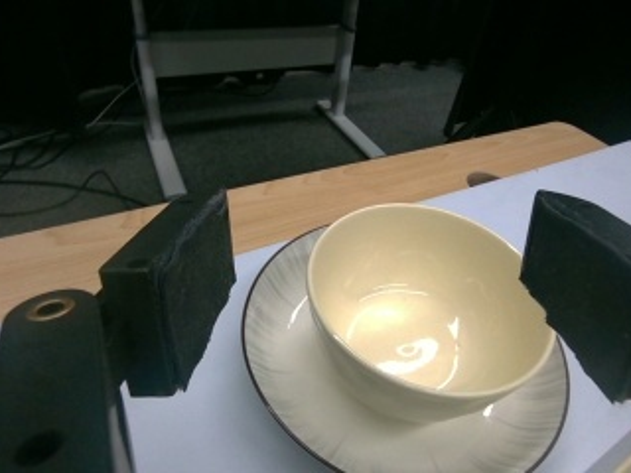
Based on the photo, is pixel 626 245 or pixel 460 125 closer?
pixel 626 245

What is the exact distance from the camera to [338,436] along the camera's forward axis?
0.685 feet

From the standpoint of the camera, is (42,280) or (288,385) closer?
(288,385)

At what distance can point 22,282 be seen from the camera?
0.30 m

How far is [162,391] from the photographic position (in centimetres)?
8.0

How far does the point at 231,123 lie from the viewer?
1.82 metres

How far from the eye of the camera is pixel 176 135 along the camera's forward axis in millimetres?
1712

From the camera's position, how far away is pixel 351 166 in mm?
452

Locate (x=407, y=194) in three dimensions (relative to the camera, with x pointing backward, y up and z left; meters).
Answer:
(-0.423, 0.042, -0.092)

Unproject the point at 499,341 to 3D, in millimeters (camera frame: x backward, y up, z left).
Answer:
(-226, -58, -101)

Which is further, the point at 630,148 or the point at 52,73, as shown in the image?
the point at 52,73

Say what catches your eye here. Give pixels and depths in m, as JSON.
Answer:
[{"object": "bowl", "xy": [430, 312], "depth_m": 0.270}]

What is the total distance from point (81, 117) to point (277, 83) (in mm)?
939

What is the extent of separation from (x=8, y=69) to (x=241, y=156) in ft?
2.37

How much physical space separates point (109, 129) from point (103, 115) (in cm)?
7.6

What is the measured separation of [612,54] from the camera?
86.7cm

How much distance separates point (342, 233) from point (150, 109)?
1.48m

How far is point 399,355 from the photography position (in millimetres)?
251
